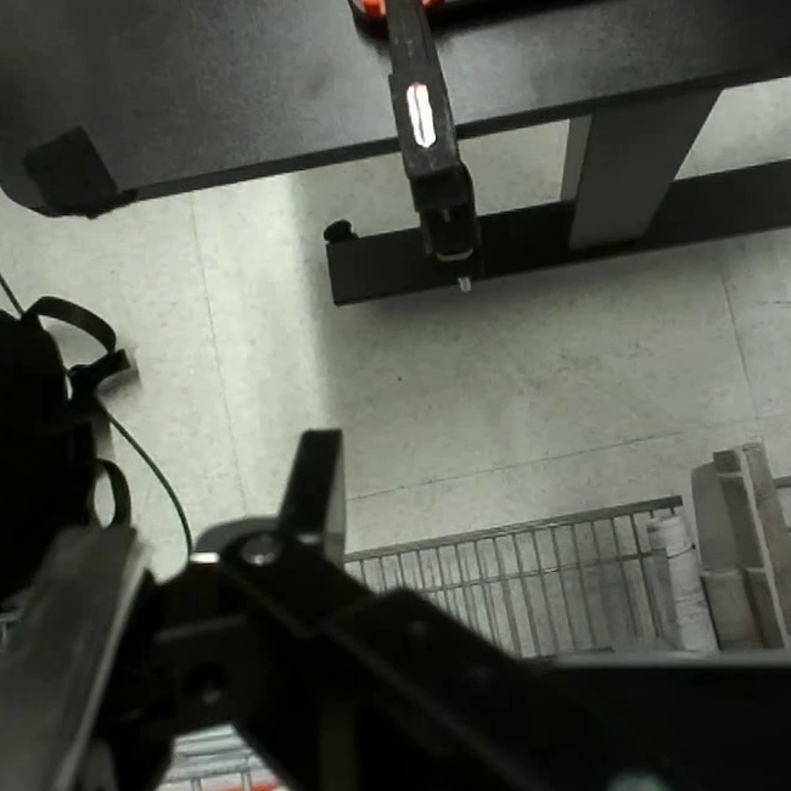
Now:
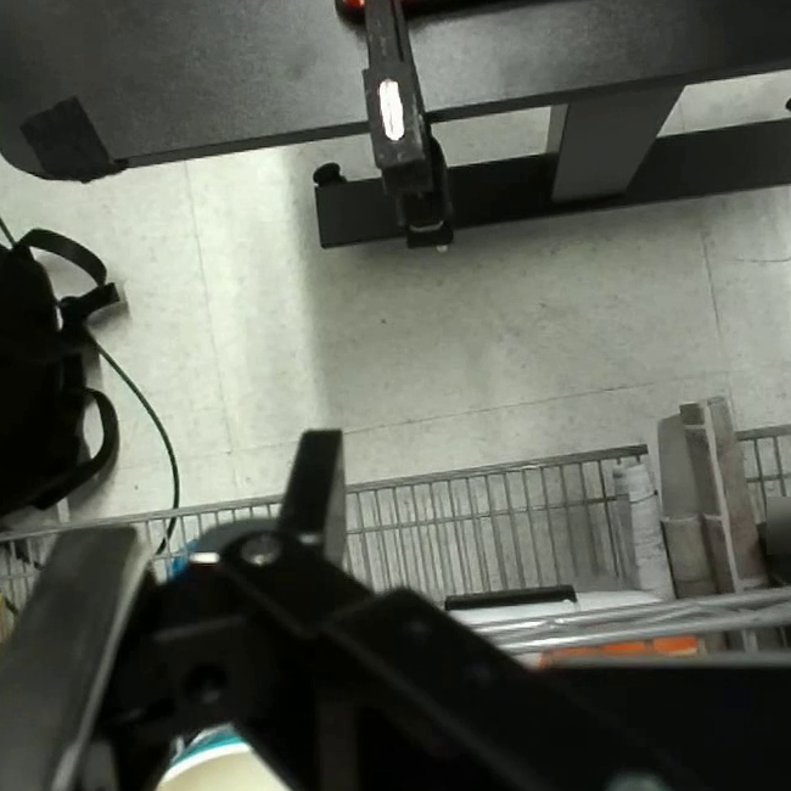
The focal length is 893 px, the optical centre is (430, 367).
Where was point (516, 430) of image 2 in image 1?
[542, 486]
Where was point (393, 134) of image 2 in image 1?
[424, 141]
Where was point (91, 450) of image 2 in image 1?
[103, 523]
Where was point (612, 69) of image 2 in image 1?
[652, 72]
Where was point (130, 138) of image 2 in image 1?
[139, 166]
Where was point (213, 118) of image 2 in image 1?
[226, 142]
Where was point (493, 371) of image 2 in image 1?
[515, 426]
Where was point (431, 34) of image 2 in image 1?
[456, 44]
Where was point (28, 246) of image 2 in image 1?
[37, 315]
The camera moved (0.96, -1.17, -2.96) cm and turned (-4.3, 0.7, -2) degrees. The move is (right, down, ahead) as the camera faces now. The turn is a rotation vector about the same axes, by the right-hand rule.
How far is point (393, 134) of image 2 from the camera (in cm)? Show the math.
Match in image 1: (424, 141)
Lens distortion: small
With the camera's turn undone = (424, 141) rotated by (4.3, -0.7, 2) degrees = (422, 68)
Parallax in y = 68 − 134 = -66 px
Pixels from centre = 68 − 367 = -299 px
Depth = (focal length × move down − pixels from centre × move ahead) ÷ parallax = (893 × (-1.17) − (-299) × (-2.96)) ÷ (-66) = (-1044.81 − 885.04) ÷ (-66) = -1929.85 ÷ (-66) = 29.2 cm
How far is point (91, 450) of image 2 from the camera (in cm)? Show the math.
Match in image 1: (103, 523)
Lens distortion: small
With the camera's turn undone = (103, 523) rotated by (4.3, -0.7, 2) degrees = (90, 444)
Parallax in y = 444 − 450 = -6 px, too small to triangulate
Depth by eye ≈ 116.4 cm
